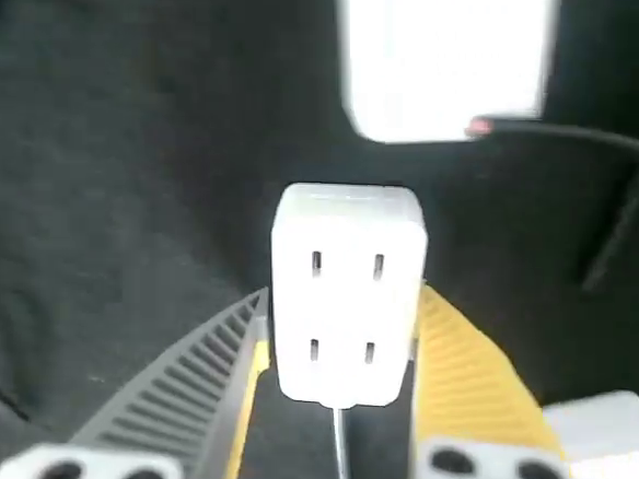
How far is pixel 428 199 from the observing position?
0.112 meters

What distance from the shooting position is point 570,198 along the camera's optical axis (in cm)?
11.2

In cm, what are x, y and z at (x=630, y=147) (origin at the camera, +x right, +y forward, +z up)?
(6.4, 10.4, 1.9)

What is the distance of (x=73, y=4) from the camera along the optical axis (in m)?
0.091

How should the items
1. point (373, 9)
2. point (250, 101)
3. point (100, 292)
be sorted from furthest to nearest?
point (100, 292) > point (250, 101) > point (373, 9)

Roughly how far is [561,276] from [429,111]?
0.064m

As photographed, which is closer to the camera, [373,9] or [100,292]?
[373,9]

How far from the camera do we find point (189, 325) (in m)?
0.127

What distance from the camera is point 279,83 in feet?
0.324

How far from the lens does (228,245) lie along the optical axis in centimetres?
11.6

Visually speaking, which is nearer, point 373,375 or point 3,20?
point 3,20

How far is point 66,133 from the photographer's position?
4.04 inches

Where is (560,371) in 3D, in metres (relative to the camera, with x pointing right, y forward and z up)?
(0.064, 0.137, -0.035)

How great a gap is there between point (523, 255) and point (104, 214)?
9.8 centimetres

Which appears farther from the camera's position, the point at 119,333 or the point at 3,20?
the point at 119,333

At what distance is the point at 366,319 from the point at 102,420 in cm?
5.3

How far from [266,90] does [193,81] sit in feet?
0.048

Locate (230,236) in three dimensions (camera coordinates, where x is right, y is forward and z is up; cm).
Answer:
(-2.1, 11.5, 0.1)

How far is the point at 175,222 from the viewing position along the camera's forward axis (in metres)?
0.113

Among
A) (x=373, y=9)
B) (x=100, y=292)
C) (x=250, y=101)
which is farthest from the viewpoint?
(x=100, y=292)

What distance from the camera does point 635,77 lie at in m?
0.100

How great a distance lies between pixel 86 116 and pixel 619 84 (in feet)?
0.355

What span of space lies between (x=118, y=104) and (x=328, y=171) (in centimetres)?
4.6
